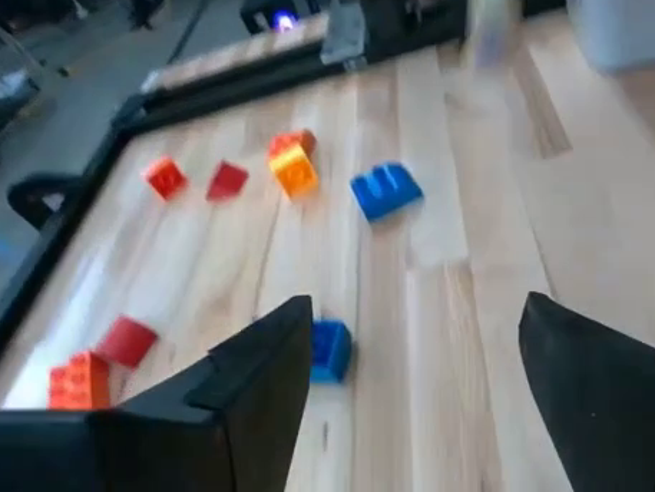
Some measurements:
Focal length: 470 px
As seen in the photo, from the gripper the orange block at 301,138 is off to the left.
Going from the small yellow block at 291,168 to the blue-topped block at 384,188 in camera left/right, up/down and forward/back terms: 79 millimeters to the right, 23 millimeters down and 49 millimeters back.
